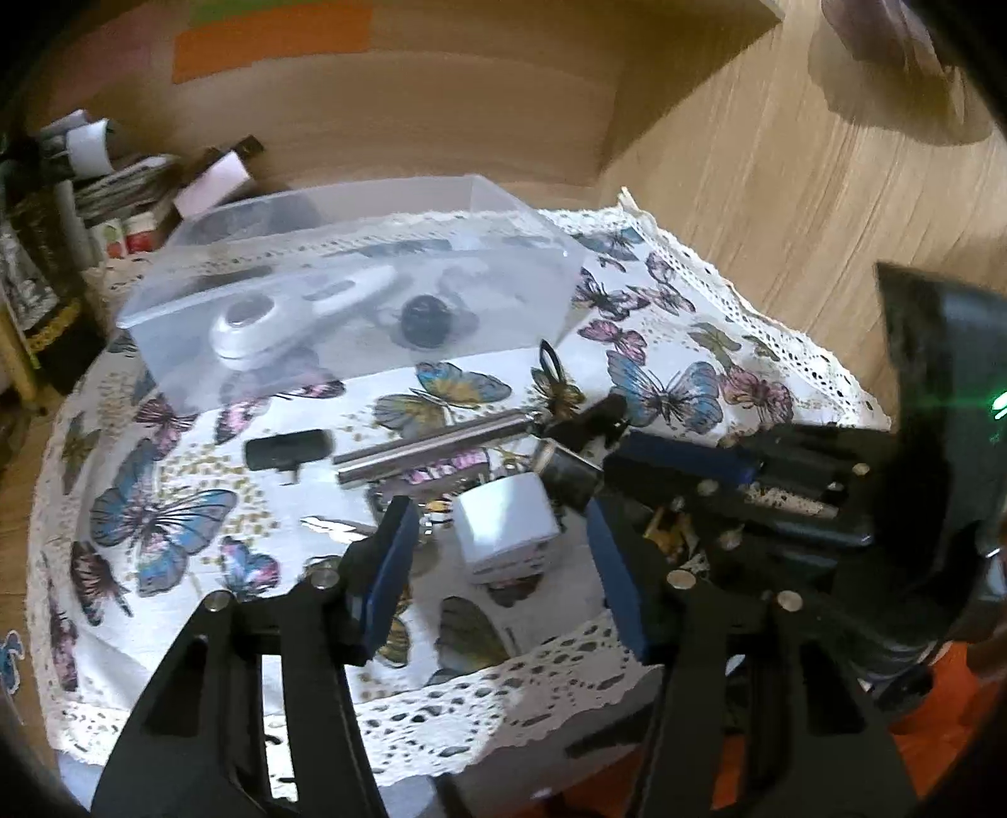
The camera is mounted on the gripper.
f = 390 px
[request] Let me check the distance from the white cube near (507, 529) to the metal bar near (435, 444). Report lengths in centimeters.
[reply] 6.8 cm
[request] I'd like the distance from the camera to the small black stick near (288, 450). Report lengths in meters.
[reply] 0.164 m
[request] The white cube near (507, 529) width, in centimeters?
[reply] 3.5 cm
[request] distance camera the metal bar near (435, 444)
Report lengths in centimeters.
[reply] 18.2 cm
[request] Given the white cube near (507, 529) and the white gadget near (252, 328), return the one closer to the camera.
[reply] the white cube
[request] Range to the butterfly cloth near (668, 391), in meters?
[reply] 0.249 m
